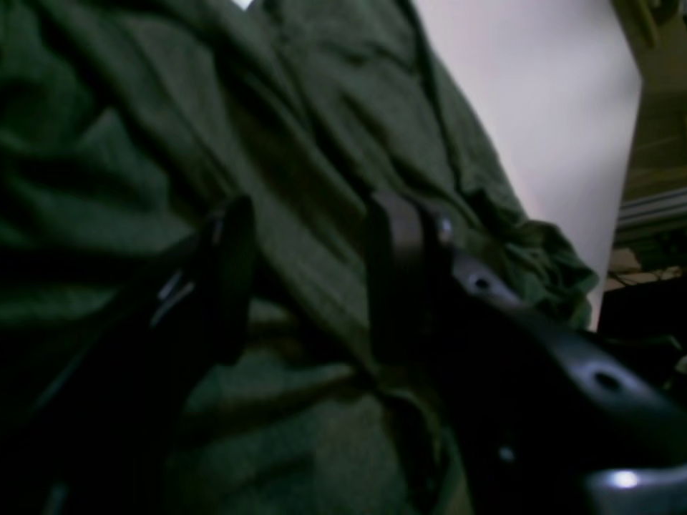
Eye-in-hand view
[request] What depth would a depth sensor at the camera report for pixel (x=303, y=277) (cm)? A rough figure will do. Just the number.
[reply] 17
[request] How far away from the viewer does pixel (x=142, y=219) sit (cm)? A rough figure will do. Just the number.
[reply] 13
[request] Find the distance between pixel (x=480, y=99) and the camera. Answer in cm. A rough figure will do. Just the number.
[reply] 35
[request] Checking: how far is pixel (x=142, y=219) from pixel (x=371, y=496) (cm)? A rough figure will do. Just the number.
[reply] 16
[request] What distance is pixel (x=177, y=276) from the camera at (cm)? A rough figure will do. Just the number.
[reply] 8
